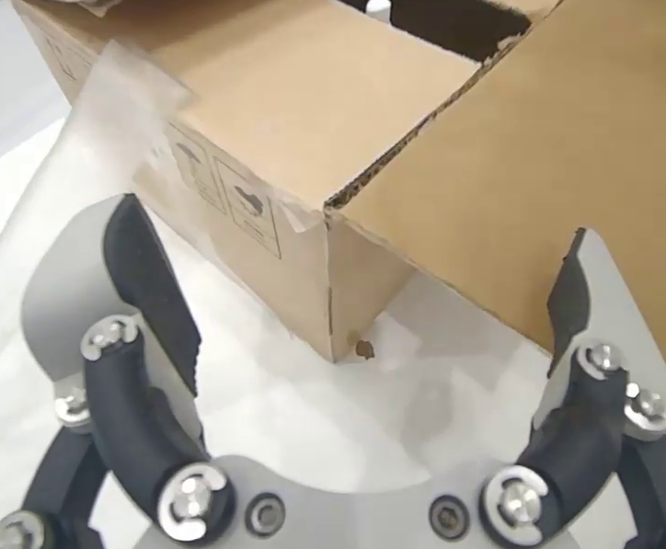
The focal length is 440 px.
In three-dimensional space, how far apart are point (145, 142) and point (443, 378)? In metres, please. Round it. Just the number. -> 0.22
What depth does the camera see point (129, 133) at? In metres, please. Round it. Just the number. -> 0.19
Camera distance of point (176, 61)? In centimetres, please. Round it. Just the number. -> 19
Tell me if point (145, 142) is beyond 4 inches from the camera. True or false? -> True
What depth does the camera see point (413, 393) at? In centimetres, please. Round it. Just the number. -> 28
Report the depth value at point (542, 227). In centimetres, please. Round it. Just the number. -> 15
